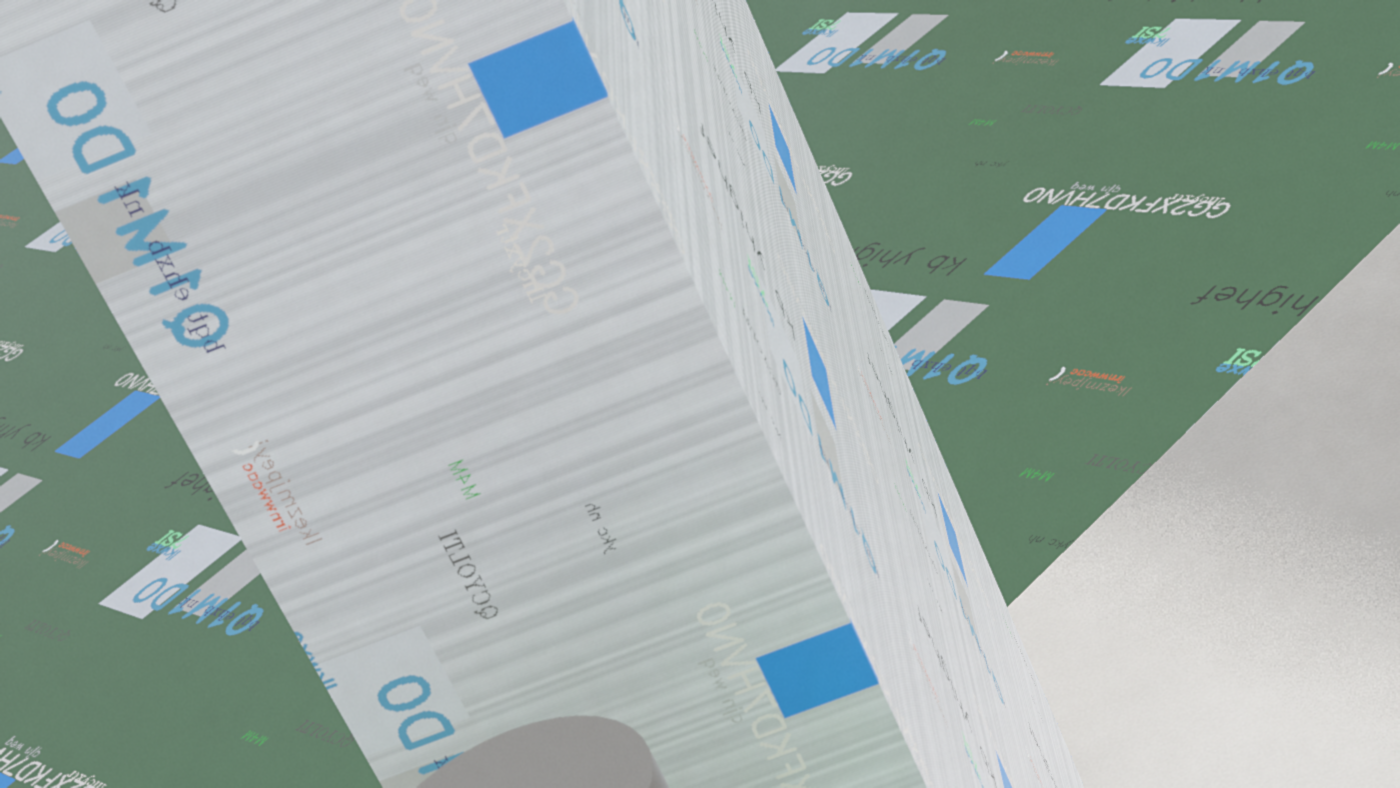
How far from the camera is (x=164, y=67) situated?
29.0 cm

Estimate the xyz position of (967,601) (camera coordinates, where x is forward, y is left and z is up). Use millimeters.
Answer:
(470, -43, -33)

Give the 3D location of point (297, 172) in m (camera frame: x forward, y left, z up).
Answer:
(0.296, 0.041, 0.022)

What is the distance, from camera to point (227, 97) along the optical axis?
0.957 ft

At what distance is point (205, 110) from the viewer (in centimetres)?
29.2

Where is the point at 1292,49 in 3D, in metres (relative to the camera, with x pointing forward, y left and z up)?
(2.231, -0.451, 0.262)

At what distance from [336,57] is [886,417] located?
0.180m

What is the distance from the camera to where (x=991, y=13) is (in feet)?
8.289

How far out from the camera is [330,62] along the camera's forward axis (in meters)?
0.290

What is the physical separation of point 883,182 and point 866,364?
1.878 meters

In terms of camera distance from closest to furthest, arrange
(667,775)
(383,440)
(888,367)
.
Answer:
(383,440), (667,775), (888,367)

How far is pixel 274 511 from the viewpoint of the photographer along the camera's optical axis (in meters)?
0.314

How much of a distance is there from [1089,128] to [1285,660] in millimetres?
1712

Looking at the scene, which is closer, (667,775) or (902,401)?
(667,775)

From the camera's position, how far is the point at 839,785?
33.3cm

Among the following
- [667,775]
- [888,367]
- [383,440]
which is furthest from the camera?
[888,367]

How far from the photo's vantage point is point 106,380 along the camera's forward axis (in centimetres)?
262.3

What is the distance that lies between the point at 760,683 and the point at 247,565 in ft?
6.244

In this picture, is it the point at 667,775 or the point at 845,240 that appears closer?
the point at 667,775

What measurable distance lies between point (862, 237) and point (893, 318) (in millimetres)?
151

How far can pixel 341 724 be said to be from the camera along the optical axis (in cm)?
194.0

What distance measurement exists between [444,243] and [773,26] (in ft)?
7.976
